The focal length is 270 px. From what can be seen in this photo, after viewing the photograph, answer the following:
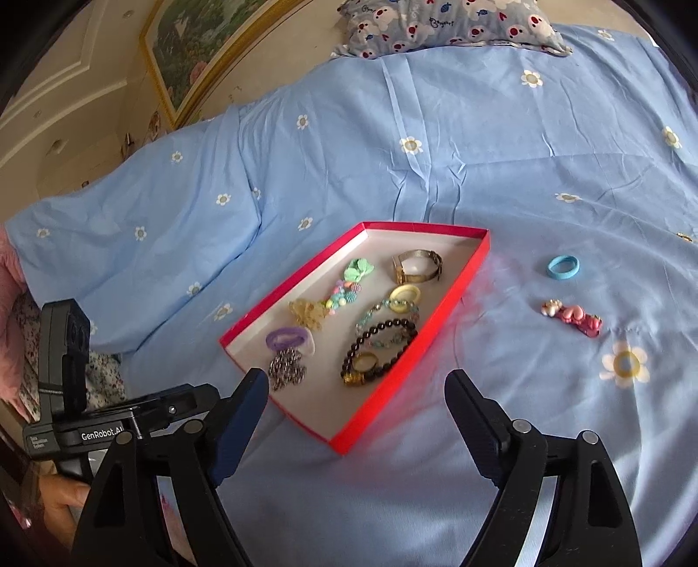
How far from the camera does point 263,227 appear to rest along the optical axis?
2.626ft

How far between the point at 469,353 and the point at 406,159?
0.443 metres

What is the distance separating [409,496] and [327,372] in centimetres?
13.7

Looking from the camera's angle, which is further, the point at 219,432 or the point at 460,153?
the point at 460,153

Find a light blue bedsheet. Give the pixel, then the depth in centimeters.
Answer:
(436, 144), 46.4 centimeters

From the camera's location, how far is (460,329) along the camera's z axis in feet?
0.711

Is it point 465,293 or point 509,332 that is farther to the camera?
point 465,293

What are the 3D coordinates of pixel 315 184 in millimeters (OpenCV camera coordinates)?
(-103, -301, 654)

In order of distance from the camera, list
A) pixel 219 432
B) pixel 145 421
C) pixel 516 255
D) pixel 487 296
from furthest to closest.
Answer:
1. pixel 516 255
2. pixel 487 296
3. pixel 145 421
4. pixel 219 432

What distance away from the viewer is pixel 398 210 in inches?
19.82

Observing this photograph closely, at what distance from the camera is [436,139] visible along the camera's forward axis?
0.463 metres

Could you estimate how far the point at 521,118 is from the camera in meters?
0.357

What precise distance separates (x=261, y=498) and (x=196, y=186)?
3.007 ft

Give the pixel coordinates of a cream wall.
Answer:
[65,78]

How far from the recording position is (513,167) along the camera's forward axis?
388 mm

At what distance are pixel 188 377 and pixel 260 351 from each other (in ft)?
0.559

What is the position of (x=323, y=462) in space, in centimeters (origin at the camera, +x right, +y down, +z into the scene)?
(-2.1, 11.4, 16.2)

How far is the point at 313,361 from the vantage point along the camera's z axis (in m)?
0.256

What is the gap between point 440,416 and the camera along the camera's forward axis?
0.522 feet

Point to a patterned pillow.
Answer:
(449, 26)
